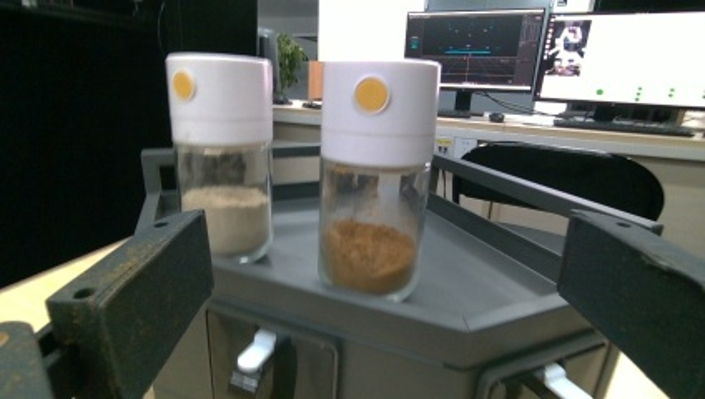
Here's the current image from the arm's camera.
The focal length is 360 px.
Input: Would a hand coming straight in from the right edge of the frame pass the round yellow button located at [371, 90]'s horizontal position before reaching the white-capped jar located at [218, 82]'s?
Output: yes
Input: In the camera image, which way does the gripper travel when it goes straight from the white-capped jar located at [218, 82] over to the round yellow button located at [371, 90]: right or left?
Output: right
